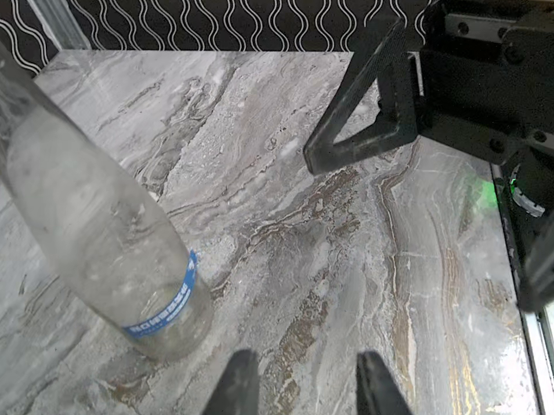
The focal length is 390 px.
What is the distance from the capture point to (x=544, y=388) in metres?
0.308

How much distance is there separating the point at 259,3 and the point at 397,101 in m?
0.516

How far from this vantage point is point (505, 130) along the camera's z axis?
0.168 meters

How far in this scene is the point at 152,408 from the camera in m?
0.360

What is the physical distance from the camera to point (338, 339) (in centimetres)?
36.1

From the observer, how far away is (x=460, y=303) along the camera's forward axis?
0.356 metres

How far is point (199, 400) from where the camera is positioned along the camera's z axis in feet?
1.168

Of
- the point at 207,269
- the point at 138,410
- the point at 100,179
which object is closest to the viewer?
the point at 100,179

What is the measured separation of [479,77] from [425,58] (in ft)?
0.097

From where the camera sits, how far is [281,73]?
0.593m

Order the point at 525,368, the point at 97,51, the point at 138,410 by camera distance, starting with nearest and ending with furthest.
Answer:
the point at 525,368 < the point at 138,410 < the point at 97,51

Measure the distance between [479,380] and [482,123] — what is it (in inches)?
9.12

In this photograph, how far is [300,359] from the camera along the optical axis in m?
0.358

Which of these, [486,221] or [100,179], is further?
[486,221]

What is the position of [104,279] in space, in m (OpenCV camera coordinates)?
(-0.109, 0.041, 0.269)

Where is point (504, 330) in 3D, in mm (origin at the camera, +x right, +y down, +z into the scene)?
(200, 99, 337)

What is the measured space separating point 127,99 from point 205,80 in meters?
0.121

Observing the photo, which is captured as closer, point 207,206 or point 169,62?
point 207,206

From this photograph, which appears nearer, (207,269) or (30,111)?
(30,111)

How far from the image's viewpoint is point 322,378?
0.346 meters

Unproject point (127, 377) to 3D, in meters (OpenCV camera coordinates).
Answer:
(-0.128, 0.136, 0.378)

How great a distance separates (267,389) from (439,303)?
16.8 cm

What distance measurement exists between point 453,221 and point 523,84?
0.274m
